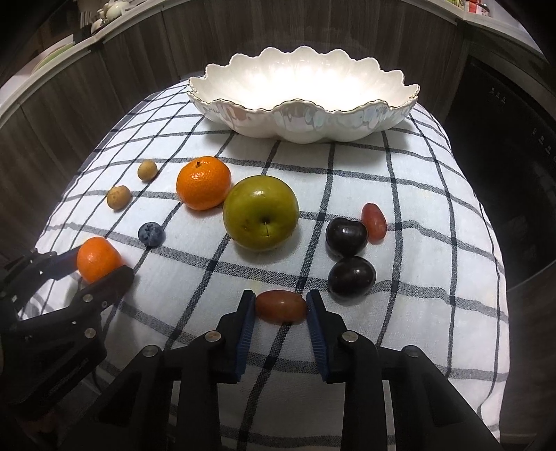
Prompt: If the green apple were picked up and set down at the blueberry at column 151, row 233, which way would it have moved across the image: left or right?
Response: left

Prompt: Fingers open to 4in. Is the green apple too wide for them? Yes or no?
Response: no

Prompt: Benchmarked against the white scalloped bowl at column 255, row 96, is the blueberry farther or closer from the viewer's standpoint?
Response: closer

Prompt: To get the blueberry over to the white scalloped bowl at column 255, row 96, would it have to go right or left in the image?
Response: right

